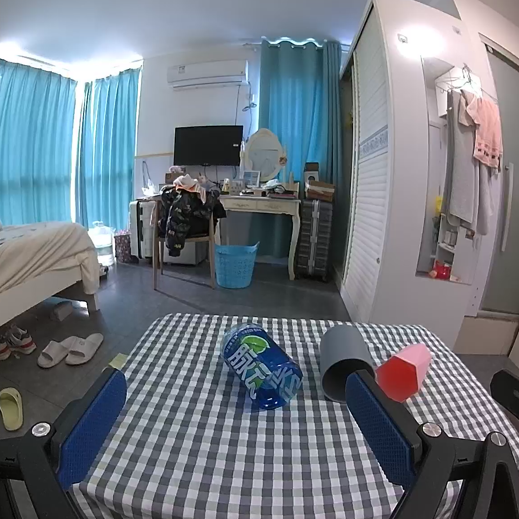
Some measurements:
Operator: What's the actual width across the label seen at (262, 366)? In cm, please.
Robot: Looks like 5.9 cm.
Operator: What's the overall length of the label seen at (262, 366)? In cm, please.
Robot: 10.9 cm, roughly.
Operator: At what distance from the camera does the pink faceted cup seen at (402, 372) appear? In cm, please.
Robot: Depth: 30.1 cm.
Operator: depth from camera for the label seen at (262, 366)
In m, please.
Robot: I'd say 0.295 m.
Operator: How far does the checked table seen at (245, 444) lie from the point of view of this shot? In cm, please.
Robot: It's 25.9 cm away.
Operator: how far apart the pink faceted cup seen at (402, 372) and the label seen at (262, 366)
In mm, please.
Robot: Straight line: 188 mm.
